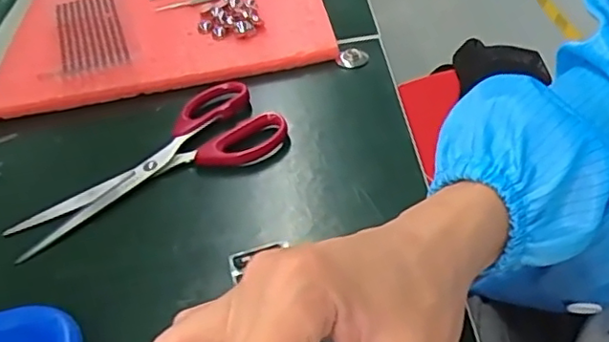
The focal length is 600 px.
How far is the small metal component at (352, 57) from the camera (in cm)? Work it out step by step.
Endpoints: (335, 61), (369, 56)
Actual span ≈ 2.6 cm
Span in pixels = √((369 - 335)² + (61 - 56)²) = 34 px
Distance = focal length × actual span / span in pixels = 600 × 2.6 / 34 = 45.9 cm
